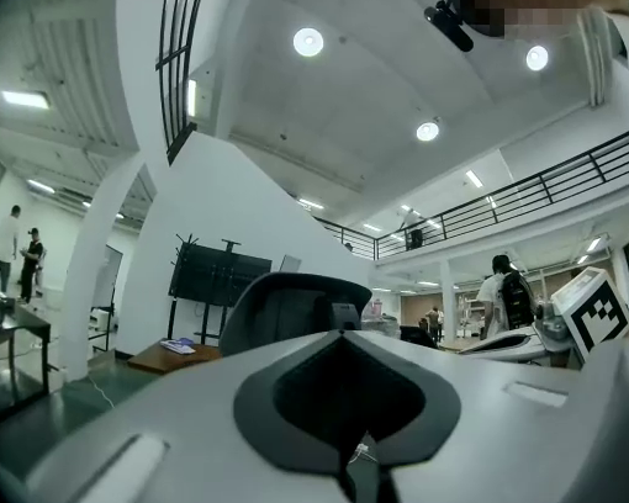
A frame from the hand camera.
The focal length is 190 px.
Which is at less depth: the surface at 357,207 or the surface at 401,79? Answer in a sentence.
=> In the depth comparison of the surface at 357,207 and the surface at 401,79, the closer one is the surface at 401,79.
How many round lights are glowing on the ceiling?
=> Three round lights.
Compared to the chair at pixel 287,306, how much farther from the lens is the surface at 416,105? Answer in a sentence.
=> Relative to the camera, the surface at 416,105 is deeper than the chair at pixel 287,306 by 3.14 m.
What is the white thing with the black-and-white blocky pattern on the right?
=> It looks like a white box-shaped object with a square black-and-white marker on its face.
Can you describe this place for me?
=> This is a bright, high-ceilinged indoor workspace with white walls and an upper level edged by black railings. A pale surface with a dark gripper-like part fills the foreground, with a dark chair and a big dark screen on a stand beyond it. A few people are standing around in the background on both sides.
